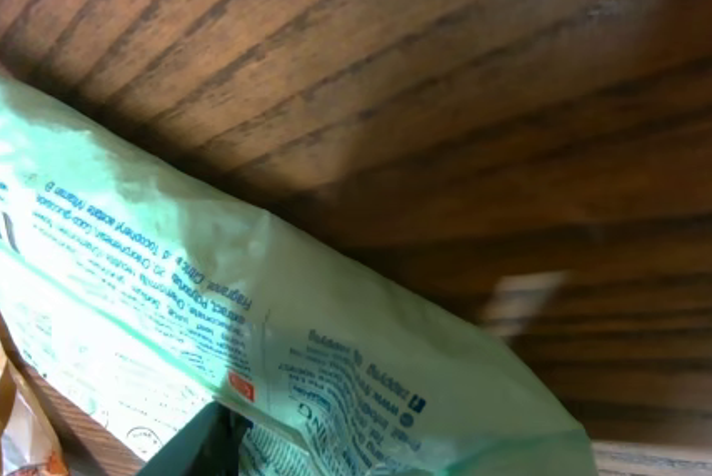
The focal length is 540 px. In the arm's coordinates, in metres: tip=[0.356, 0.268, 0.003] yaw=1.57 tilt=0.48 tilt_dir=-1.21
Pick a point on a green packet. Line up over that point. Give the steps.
Green packet: pixel (177, 304)
Going straight down, the gripper lands at: (390, 388)
Gap right in the image ≈ -0.029 m
Gap up in the image ≈ 0.025 m
Image right, in the arm's axes = (cos(yaw), sin(yaw)) = (cos(1.57), sin(1.57)) = (0.001, 1.000)
Image up, in the arm's axes = (-sin(yaw), cos(yaw)) = (-1.000, 0.001)
Move = gap right × image right + gap up × image up = -0.029 × (0.001, 1.000) + 0.025 × (-1.000, 0.001) = (-0.025, -0.029) m
Target = tip + move = (0.356, 0.268) + (-0.025, -0.029) = (0.331, 0.239) m
Distance to move = √((-0.025)² + (-0.029)²) = 0.038 m
Lined up before the move (within 0.02 m)? 0.038 ≥ 0.02, so no
